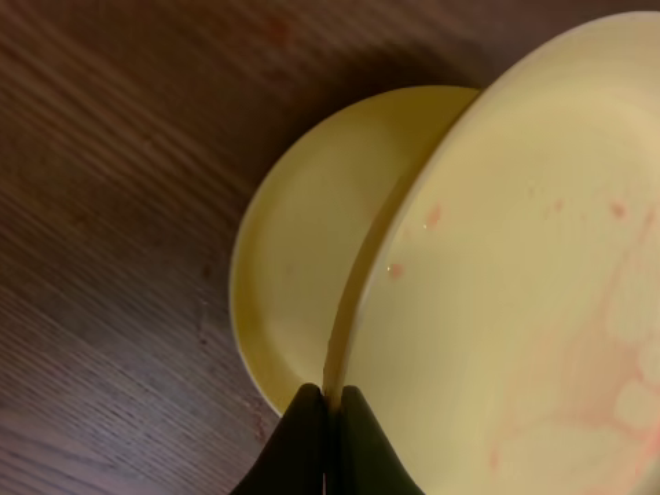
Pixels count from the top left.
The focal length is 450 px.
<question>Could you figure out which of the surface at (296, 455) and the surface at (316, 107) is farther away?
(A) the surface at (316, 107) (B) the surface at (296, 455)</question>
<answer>A</answer>
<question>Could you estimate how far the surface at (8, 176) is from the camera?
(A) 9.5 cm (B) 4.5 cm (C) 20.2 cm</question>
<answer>C</answer>
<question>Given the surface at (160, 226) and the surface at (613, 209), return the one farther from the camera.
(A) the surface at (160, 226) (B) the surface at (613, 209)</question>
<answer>A</answer>
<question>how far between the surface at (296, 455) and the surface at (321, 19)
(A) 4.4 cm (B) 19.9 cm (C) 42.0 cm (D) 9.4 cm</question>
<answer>B</answer>
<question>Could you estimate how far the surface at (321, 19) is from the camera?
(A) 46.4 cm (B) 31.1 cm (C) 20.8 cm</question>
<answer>C</answer>
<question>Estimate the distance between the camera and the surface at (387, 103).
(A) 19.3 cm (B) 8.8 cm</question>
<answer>A</answer>
